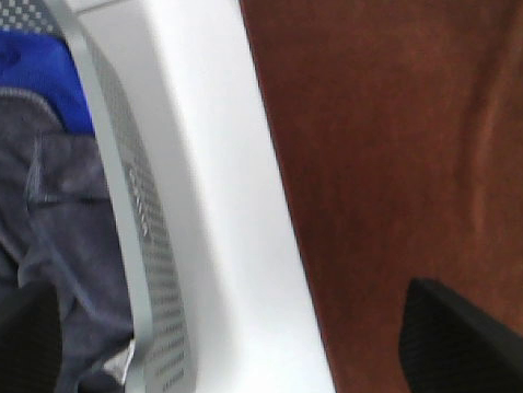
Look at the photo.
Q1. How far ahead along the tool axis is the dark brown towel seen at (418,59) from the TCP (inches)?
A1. 14.4 inches

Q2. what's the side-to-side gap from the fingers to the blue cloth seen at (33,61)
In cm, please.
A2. left: 15.2 centimetres

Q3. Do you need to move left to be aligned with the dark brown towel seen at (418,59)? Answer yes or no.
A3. no

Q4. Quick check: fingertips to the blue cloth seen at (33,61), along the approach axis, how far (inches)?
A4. 13.4 inches

